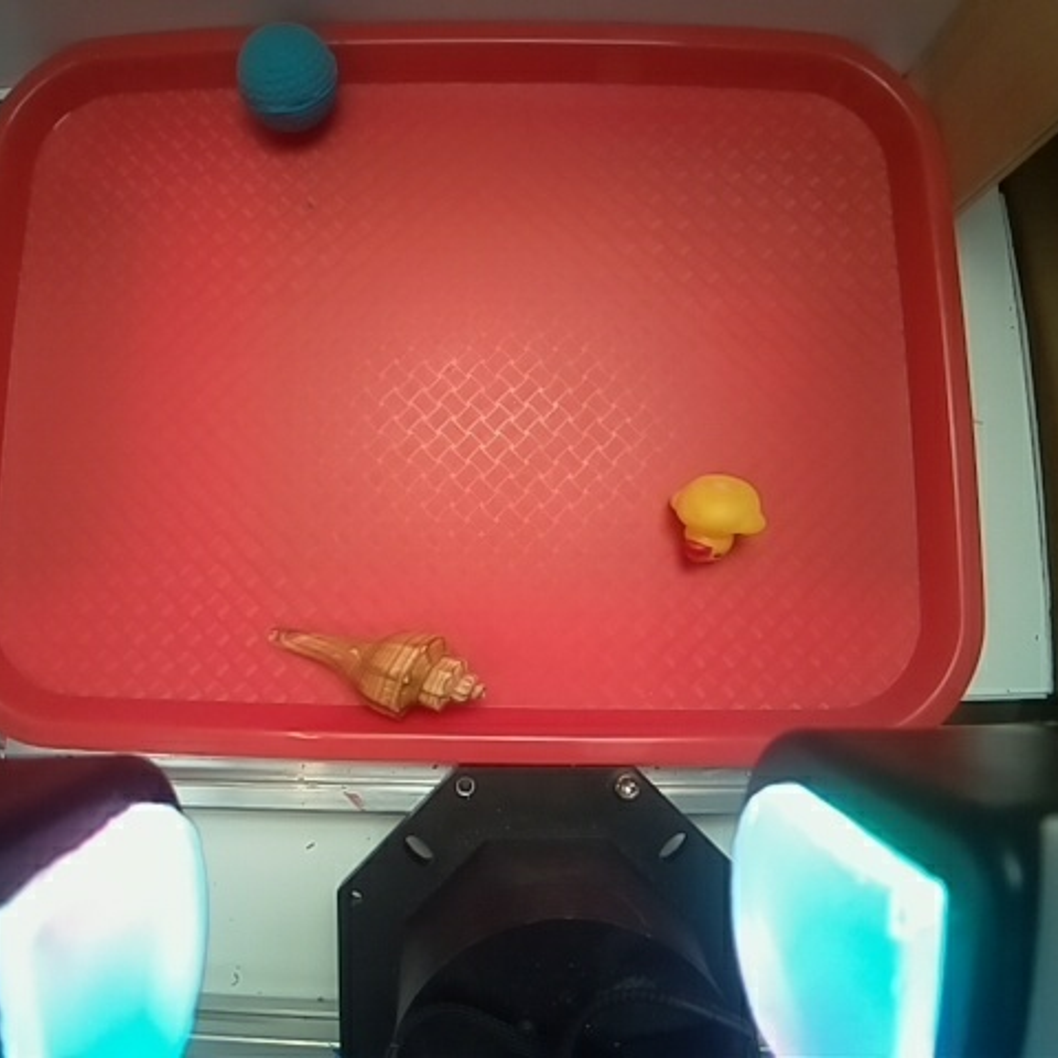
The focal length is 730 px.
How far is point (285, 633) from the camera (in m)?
0.283
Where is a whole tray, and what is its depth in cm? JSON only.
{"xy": [457, 737], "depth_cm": 26.8}
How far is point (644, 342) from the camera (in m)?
0.290
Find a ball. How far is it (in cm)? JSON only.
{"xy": [289, 78], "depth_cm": 28.2}
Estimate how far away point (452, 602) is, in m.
0.283
